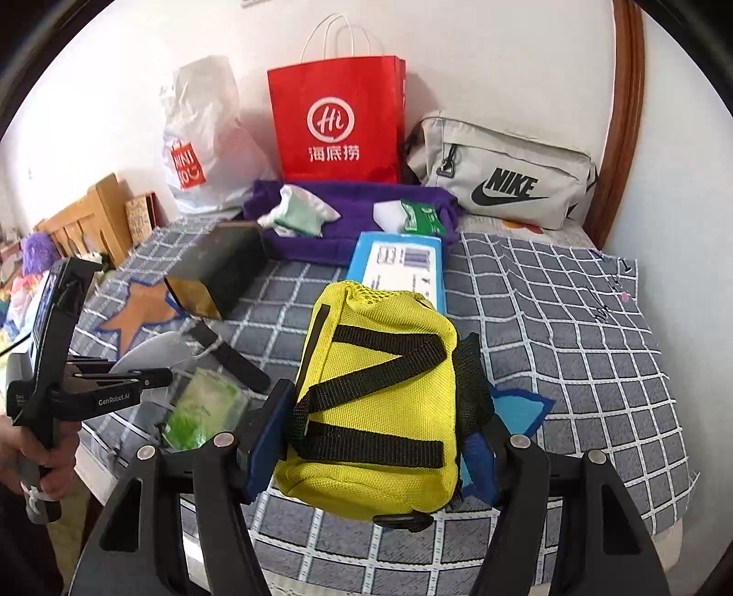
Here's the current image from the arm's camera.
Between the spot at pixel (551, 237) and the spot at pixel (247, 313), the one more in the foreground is the spot at pixel (247, 313).
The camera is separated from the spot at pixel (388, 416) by 0.099 m.
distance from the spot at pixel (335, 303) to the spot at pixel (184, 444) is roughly 0.179 m
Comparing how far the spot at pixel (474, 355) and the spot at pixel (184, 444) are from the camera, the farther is the spot at pixel (184, 444).
